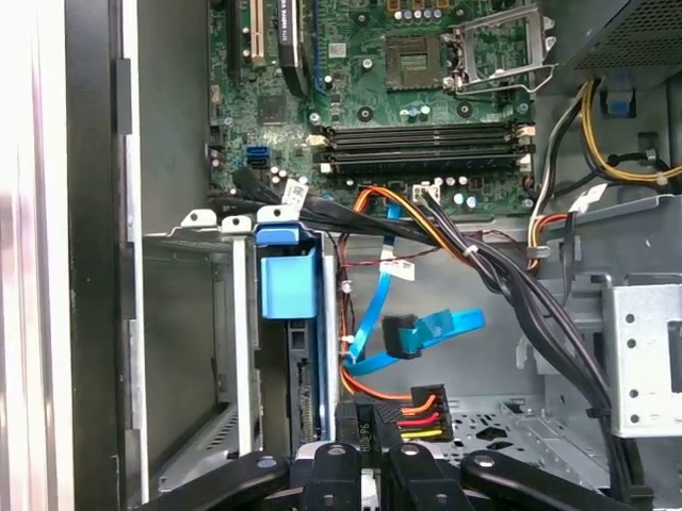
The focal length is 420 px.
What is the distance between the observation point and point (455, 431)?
0.938 ft

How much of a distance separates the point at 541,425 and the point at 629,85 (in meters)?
0.26

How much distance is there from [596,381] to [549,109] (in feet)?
0.71

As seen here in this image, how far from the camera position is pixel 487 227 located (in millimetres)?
322

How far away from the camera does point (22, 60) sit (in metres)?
0.35

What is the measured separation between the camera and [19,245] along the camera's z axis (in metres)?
0.35

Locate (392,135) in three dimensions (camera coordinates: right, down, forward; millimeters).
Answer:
(40, -92, 311)

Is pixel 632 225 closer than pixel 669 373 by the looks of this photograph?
No

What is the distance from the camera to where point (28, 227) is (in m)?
0.35

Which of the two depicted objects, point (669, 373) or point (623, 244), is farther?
point (623, 244)

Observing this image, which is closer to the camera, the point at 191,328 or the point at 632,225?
the point at 632,225

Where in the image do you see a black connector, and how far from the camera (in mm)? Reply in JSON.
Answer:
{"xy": [431, 400], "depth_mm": 183}

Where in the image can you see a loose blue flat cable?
[426, 329]

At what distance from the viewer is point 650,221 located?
192mm

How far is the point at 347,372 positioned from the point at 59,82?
340mm

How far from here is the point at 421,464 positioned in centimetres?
10.6

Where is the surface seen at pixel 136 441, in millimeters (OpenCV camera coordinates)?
(-82, 73, 170)

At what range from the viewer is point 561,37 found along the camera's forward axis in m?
0.28

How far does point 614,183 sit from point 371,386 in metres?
0.22
